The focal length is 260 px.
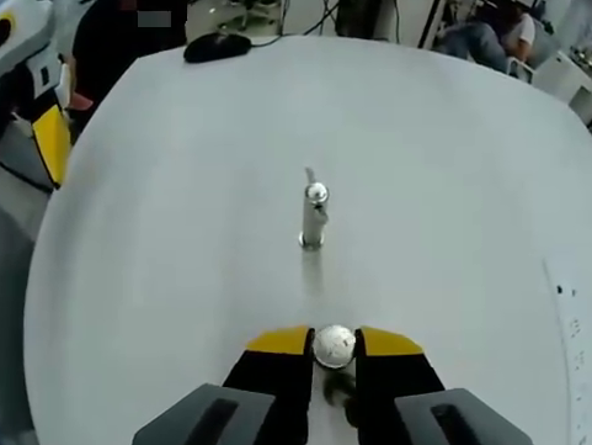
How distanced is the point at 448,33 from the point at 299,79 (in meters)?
1.816

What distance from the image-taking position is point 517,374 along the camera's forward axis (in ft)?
0.433

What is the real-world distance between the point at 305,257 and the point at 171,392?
144 millimetres

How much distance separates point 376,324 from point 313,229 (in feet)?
0.261

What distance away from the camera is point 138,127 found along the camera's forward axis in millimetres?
265

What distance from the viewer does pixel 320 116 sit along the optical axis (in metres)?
0.268

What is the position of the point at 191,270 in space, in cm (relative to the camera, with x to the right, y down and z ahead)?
(-7.9, 3.6, 18.4)

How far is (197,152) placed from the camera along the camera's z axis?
24.1 cm

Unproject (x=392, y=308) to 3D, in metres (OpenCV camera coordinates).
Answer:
(0.067, 0.062, 0.171)

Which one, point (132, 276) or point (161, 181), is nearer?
point (132, 276)

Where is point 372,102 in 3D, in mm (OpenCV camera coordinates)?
(90, -145, 284)

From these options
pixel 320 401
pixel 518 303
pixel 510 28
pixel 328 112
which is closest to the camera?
pixel 320 401

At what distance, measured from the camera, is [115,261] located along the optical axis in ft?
0.606

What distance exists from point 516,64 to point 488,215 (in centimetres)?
183.3

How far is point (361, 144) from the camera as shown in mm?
247

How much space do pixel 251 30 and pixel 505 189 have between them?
2.705 metres

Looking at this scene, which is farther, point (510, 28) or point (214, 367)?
point (510, 28)

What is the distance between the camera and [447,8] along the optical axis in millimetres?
1269

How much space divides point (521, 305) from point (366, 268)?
0.157 m

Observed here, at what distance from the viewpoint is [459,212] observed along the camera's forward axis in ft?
0.688

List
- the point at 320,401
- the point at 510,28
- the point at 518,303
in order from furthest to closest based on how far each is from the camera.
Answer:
1. the point at 510,28
2. the point at 518,303
3. the point at 320,401

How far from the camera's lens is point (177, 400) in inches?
5.38

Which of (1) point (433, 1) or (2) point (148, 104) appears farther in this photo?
(1) point (433, 1)
